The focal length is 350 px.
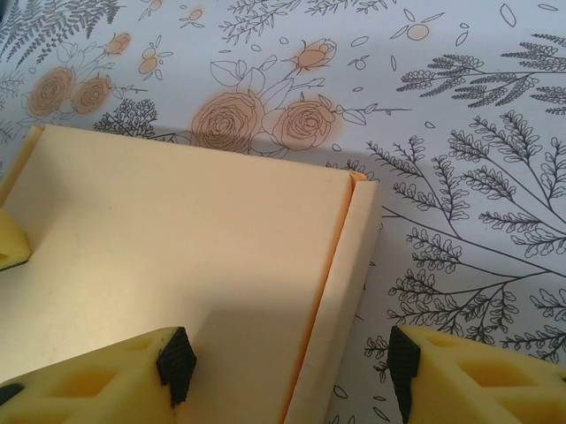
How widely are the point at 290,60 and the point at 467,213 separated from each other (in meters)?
0.11

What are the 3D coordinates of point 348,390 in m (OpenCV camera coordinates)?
(0.021, 0.060, 0.114)

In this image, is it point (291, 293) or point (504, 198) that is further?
point (504, 198)

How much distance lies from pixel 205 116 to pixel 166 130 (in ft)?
0.08

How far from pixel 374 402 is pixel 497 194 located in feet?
0.27

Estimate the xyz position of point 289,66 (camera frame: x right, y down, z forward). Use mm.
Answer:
(2, -72, 170)

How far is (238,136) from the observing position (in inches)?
6.51

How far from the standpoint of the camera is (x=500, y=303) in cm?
10.9

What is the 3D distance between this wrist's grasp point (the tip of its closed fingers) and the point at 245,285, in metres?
0.02

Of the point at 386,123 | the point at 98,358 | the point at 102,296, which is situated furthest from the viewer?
the point at 386,123

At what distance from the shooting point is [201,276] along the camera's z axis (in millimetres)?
101

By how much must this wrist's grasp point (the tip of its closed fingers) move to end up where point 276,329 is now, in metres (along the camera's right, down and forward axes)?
(-0.004, -0.005, -0.003)

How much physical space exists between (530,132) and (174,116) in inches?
6.36

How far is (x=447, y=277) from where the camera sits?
0.12 meters

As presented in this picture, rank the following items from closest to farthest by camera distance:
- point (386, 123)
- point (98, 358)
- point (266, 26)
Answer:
point (98, 358), point (386, 123), point (266, 26)

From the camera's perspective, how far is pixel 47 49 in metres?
0.25

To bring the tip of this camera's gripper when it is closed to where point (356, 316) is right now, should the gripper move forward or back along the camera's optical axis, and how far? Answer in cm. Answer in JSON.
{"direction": "forward", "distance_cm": 2.8}

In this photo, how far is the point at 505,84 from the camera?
13.2cm

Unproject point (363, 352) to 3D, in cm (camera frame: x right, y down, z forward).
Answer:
(2.7, 4.8, 11.7)

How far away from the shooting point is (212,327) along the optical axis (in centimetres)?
9.5

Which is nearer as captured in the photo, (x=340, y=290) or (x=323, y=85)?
(x=340, y=290)

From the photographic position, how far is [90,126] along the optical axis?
0.671 ft

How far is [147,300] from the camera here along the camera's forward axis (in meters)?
0.10

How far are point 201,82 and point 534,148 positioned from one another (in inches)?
6.17

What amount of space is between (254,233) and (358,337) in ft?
0.18

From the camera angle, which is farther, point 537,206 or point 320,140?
point 320,140

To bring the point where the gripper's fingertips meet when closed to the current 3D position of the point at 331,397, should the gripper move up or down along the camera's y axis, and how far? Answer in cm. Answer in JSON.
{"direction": "down", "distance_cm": 2.7}
